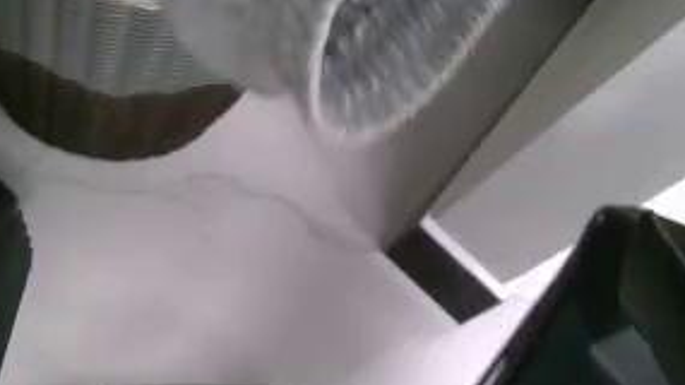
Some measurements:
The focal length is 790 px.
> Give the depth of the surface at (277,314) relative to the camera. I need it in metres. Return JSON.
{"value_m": 0.950}
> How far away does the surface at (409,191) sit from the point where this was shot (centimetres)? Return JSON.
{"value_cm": 113.1}
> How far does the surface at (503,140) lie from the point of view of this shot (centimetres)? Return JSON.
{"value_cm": 106.0}
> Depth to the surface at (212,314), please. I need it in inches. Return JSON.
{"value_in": 35.8}
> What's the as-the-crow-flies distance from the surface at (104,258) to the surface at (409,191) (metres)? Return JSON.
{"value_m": 0.454}
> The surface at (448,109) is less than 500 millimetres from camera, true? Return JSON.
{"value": false}
